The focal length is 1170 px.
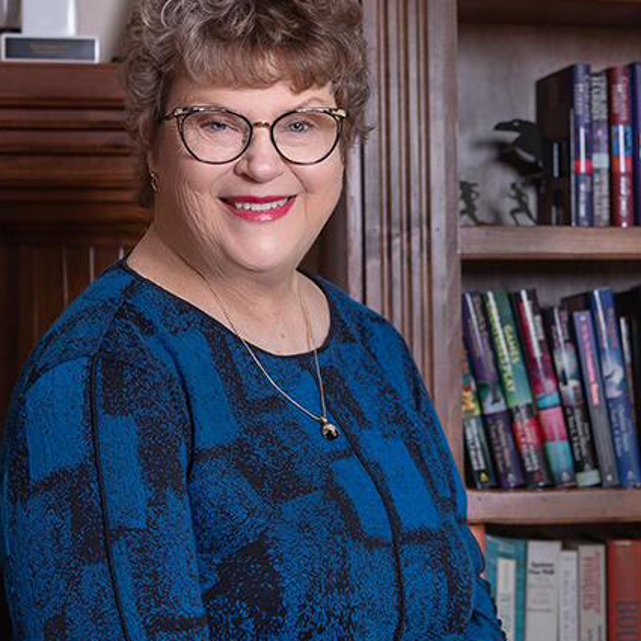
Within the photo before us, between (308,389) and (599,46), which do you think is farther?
(599,46)

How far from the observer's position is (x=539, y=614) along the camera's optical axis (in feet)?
6.32

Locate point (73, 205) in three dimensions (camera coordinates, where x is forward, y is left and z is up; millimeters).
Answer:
(1712, 361, 167)

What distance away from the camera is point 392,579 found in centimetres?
112

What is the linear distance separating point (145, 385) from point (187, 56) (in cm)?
32

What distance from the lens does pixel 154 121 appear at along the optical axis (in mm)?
1172

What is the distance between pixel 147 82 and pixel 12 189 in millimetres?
593

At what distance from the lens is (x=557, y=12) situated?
1.98 meters

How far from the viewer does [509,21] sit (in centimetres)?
207

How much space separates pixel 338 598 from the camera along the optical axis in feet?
3.46

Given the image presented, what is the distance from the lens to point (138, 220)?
5.81ft

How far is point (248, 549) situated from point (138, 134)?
0.44 metres

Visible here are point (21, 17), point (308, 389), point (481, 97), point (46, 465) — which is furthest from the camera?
point (481, 97)

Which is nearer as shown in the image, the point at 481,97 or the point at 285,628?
the point at 285,628

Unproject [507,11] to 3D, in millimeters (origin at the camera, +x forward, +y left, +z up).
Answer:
(1969, -317, 523)

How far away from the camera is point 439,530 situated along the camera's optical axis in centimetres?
121

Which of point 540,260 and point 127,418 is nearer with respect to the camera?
point 127,418

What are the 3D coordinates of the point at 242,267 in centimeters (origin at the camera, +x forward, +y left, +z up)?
(116, 8, 5)

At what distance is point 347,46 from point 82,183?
2.00 feet

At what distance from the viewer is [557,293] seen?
83.5 inches

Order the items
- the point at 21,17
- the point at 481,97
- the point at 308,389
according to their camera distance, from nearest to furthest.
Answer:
the point at 308,389 < the point at 21,17 < the point at 481,97

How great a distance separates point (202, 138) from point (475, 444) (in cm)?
92

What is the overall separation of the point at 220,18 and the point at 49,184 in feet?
2.11
